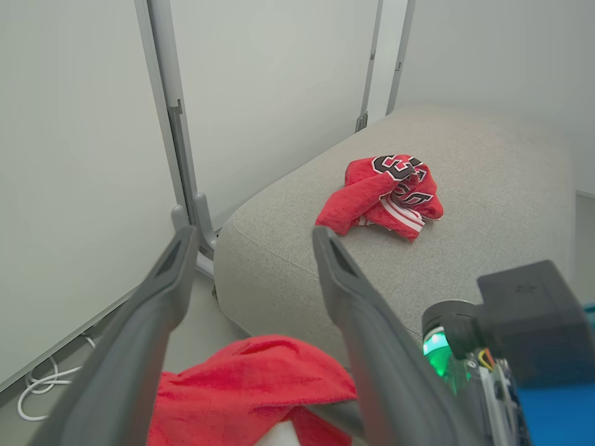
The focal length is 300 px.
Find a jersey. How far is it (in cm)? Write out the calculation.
Position in the image: (383, 192)
Endpoints: (336, 191), (438, 200)
Size in the image = √((438 − 336)² + (200 − 191)²) = 102 px
Physical size ≈ 15.9 cm
Distance = focal length × physical size / size in the image = 300 × 15.9 / 102 = 46.8 cm
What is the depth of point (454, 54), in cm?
114.8
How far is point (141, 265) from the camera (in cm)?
76.5
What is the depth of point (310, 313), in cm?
45.3
